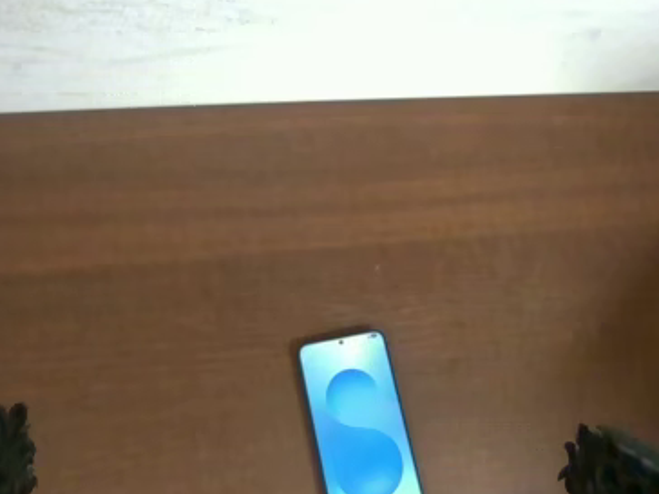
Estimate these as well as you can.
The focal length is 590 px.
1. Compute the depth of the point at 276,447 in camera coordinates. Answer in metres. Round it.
0.46
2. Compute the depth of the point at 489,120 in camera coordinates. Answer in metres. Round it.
0.60
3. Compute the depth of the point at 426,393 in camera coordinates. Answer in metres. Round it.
0.50
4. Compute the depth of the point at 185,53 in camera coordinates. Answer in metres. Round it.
0.47
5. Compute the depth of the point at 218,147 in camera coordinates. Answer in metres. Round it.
0.54
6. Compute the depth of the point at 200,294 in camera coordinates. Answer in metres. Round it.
0.49
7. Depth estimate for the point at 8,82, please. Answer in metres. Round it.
0.47
